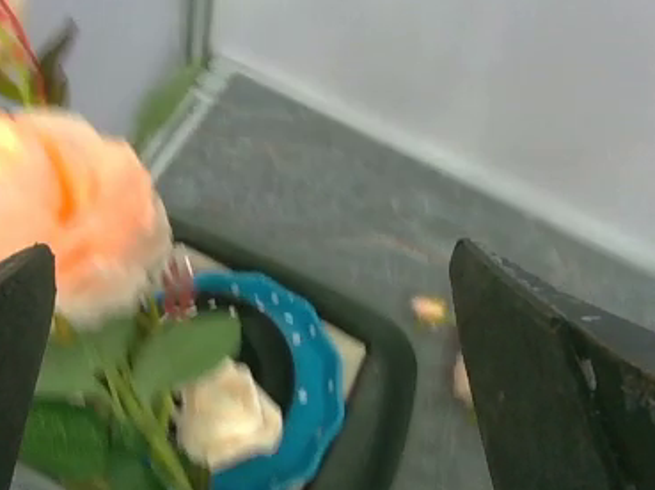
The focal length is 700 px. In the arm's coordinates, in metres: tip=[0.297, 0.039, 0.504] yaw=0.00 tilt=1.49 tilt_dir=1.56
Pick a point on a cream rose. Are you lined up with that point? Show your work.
Cream rose: pixel (228, 423)
Spot straight below the gripper: (200, 454)
Gap right in the picture ≈ 0.010 m
Gap up in the picture ≈ 0.012 m
Picture right, in the arm's axes = (cos(yaw), sin(yaw)) = (cos(0.00), sin(0.00)) = (1.000, 0.000)
Picture up, in the arm's axes = (-sin(yaw), cos(yaw)) = (0.000, 1.000)
Move = gap right * picture right + gap up * picture up = 0.010 * (1.000, 0.000) + 0.012 * (0.000, 1.000) = (0.010, 0.012) m
New position = tip + move = (0.297, 0.039) + (0.010, 0.012) = (0.307, 0.051) m
Distance to move = sqrt(0.010^2 + 0.012^2) = 0.016 m
Lined up (within 0.02 m)? 0.016 < 0.02, so yes
